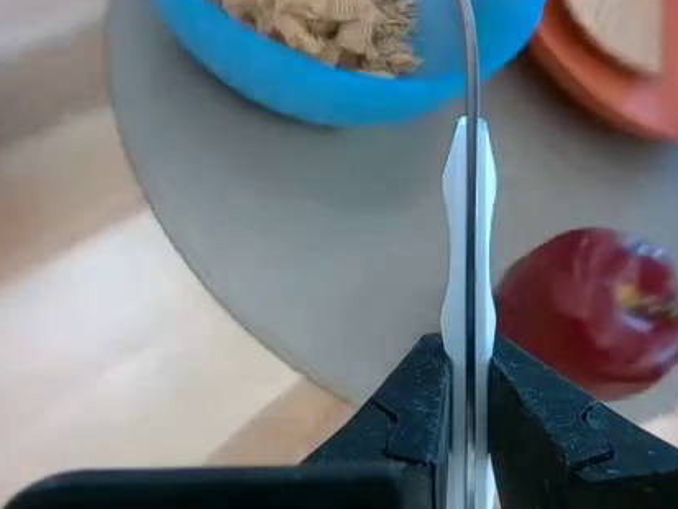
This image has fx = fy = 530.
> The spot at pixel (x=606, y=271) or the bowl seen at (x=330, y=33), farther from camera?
the bowl seen at (x=330, y=33)
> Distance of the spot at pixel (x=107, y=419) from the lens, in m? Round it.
0.20 m
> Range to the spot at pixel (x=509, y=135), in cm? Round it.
28 cm
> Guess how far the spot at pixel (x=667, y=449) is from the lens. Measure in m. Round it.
0.06 m
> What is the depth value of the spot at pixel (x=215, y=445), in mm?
200 mm
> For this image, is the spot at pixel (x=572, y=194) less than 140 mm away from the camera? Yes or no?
no
